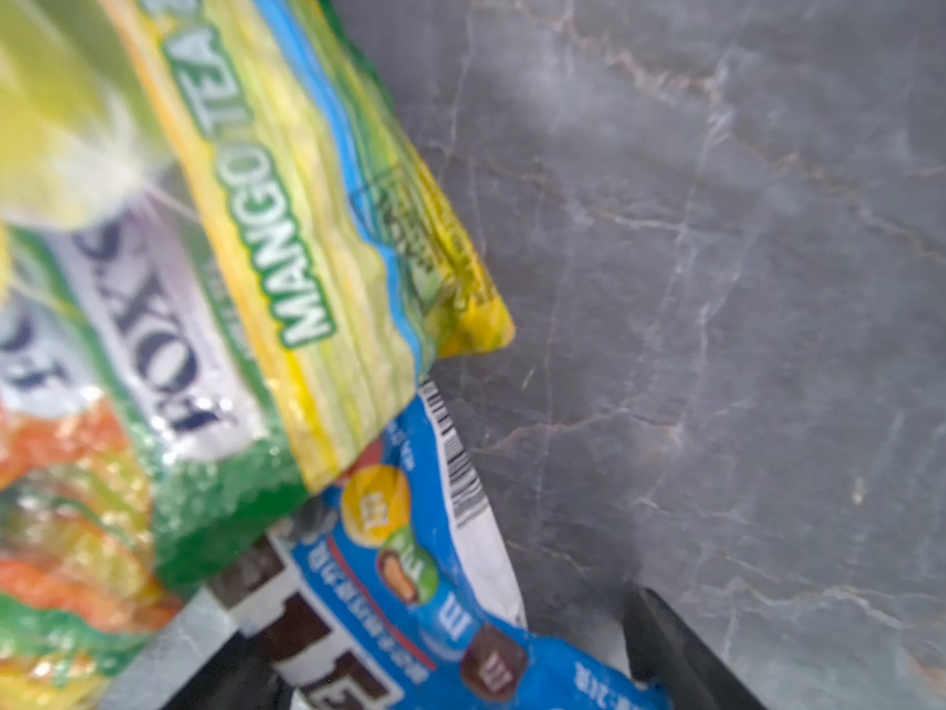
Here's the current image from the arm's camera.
What is the full left/right, up/down, forward/back move of the jaws toward the blue pack?
[A] 11 mm left / 35 mm down / 22 mm back
[B] 11 mm left / 35 mm up / 22 mm back
Answer:
B
